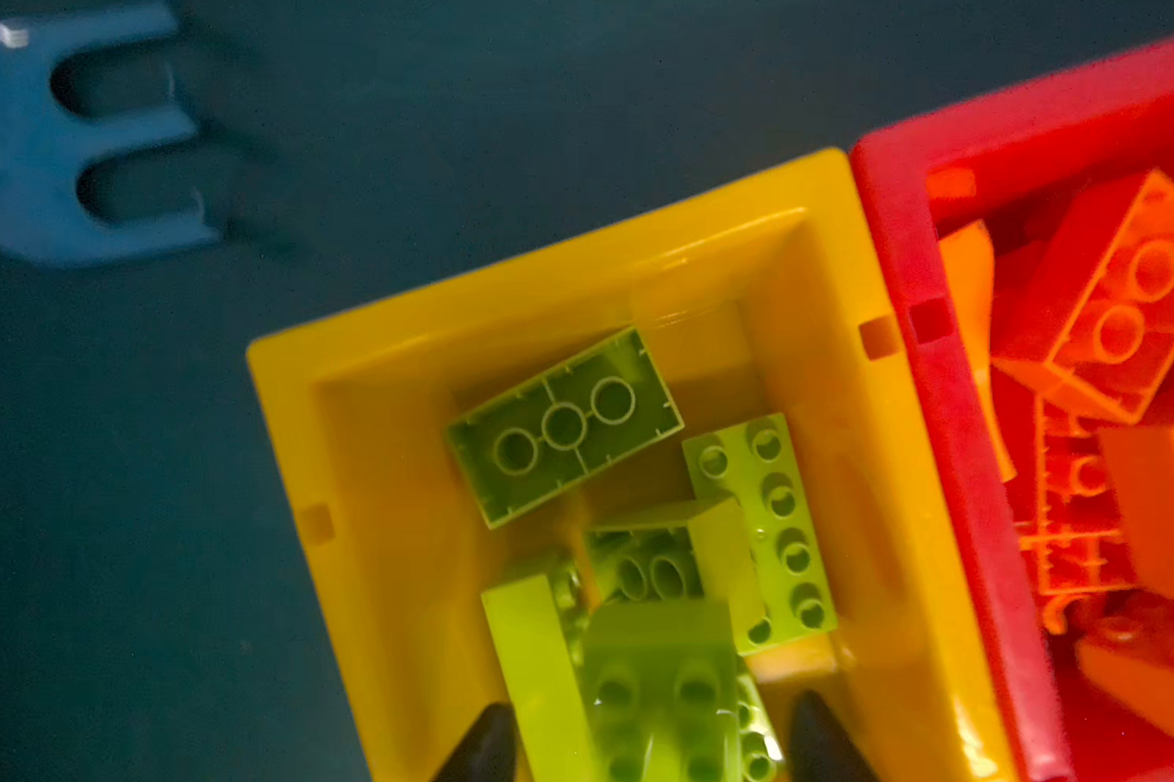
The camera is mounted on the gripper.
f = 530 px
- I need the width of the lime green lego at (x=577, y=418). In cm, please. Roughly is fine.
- around 3 cm
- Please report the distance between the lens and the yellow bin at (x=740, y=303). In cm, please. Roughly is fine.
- around 17 cm
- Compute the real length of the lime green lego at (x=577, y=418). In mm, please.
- around 63 mm
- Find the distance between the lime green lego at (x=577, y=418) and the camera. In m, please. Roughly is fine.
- around 0.15 m
